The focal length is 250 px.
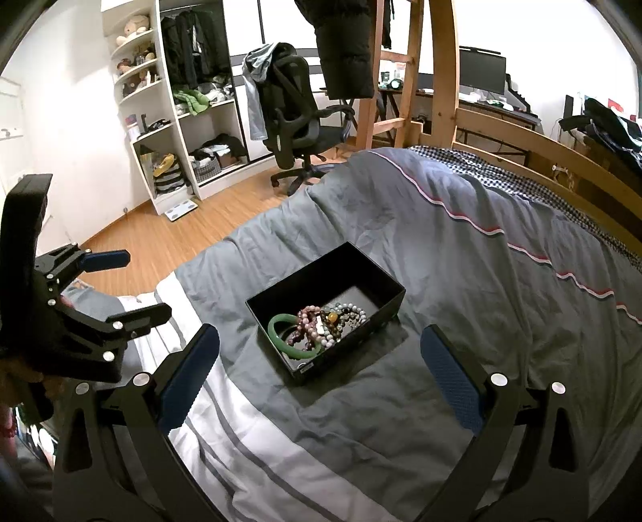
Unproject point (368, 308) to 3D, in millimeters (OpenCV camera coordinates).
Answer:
(69, 71, 353)

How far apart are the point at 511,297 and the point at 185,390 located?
1.358 ft

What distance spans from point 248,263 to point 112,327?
0.278 meters

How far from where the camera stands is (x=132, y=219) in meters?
1.849

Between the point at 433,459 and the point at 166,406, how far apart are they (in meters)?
0.273

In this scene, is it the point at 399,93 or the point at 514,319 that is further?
the point at 399,93

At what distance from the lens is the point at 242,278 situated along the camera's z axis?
36.9cm

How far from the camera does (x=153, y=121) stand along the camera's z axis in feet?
5.034

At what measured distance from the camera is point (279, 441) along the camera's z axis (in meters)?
0.215

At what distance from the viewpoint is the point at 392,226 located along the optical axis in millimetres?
418

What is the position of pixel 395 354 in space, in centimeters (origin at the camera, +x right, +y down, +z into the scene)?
(9.7, 12.3, 29.9)

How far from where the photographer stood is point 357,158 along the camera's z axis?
467mm

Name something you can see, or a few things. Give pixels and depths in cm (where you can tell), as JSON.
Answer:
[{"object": "green bangle", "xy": [281, 335]}, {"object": "black open box", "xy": [372, 277], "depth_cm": 34.3}]

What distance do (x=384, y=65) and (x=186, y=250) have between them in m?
2.267

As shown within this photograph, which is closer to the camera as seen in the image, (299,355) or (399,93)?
(299,355)

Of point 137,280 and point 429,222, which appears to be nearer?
point 429,222

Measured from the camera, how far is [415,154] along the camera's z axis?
0.569 metres

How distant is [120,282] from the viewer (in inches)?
49.21
